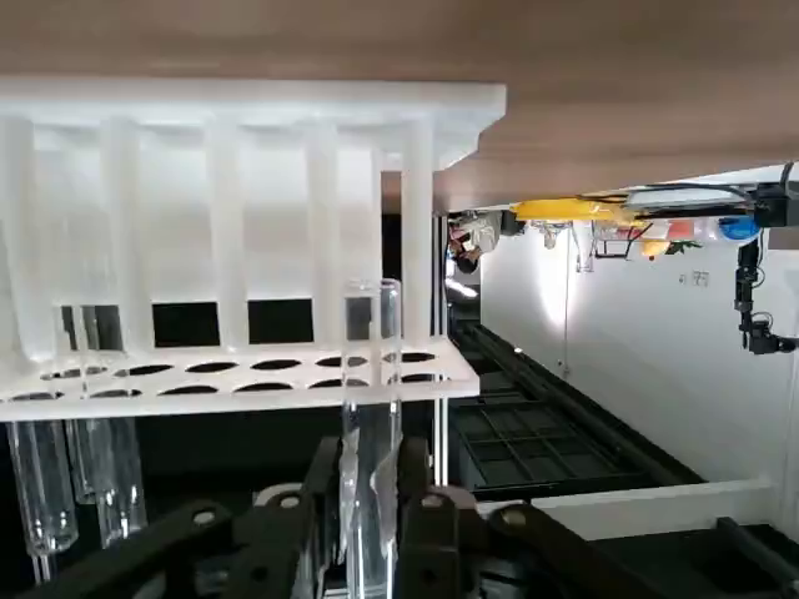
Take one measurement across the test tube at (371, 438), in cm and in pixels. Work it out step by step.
Physical span ≈ 1.7 cm
Edge pixels: (343, 438), (400, 439)
Apparent span = √((400 − 343)² + (439 − 438)²) = 57 px
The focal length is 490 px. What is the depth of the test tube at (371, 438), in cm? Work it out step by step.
Distance from the camera = focal length × physical span ÷ apparent span = 490 × 1.7 ÷ 57 = 14.6 cm
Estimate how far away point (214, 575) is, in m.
0.078
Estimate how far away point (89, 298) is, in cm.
17.8
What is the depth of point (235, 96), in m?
0.119
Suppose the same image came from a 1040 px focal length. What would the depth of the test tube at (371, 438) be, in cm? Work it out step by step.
Distance from the camera = focal length × physical span ÷ apparent span = 1040 × 1.7 ÷ 57 = 31.0 cm
